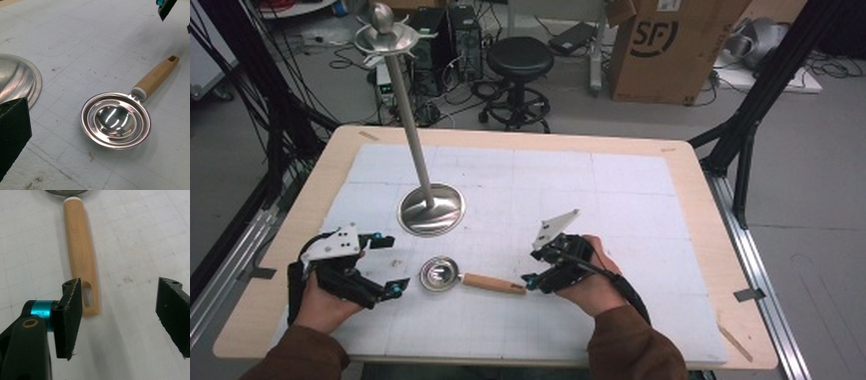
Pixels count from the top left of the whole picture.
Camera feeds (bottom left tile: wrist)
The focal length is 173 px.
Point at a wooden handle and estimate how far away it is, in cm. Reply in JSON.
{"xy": [81, 252], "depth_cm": 15.8}
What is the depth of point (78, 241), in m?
0.16
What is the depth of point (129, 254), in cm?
17.6
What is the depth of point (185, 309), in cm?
7.5
